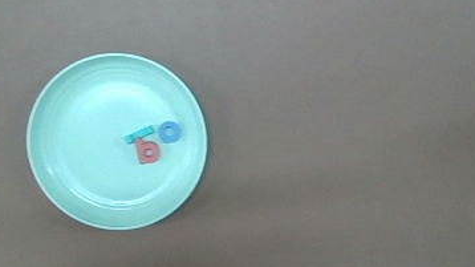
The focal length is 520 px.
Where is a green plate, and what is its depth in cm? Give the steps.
Pixel: (77, 174)
Opposite edges: (27, 142), (207, 142)
Apparent size = 207 - 27 = 180 px
Physical size ≈ 19.8 cm
Distance from the camera = focal length × physical size / apparent size = 520 × 19.8 / 180 = 57.2 cm
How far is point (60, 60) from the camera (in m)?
0.578
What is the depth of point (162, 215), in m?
0.580
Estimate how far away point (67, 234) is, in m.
0.603
